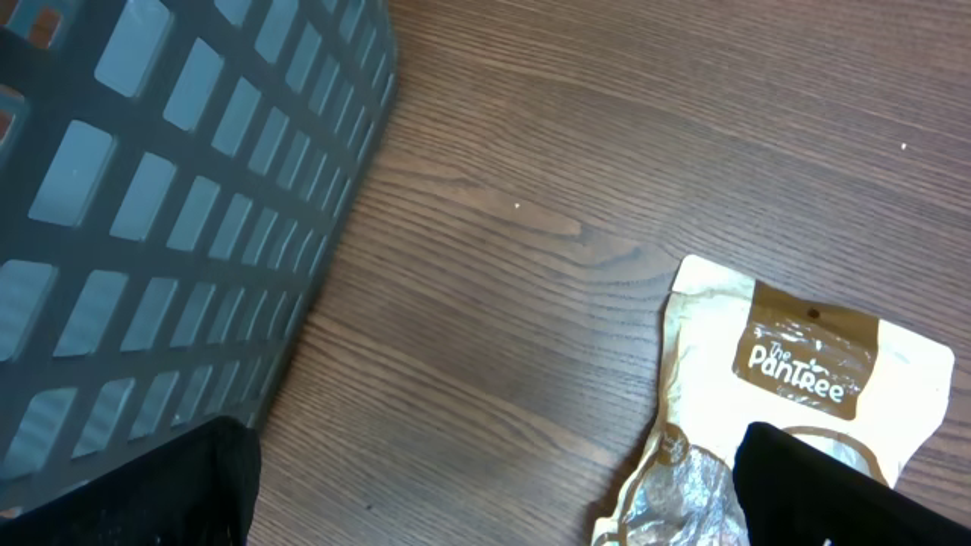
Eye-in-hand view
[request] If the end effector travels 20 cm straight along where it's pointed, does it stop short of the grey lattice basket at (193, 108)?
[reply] no
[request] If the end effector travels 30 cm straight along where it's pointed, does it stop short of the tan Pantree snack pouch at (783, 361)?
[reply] no
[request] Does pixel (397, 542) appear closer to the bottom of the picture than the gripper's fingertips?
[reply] yes
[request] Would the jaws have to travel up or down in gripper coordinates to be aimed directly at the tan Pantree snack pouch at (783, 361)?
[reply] down
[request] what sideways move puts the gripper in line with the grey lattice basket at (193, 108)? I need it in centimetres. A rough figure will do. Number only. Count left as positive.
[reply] 9
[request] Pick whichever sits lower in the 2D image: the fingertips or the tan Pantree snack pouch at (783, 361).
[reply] the fingertips
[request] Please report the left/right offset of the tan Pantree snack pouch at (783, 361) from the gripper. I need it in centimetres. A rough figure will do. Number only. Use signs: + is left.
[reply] -17
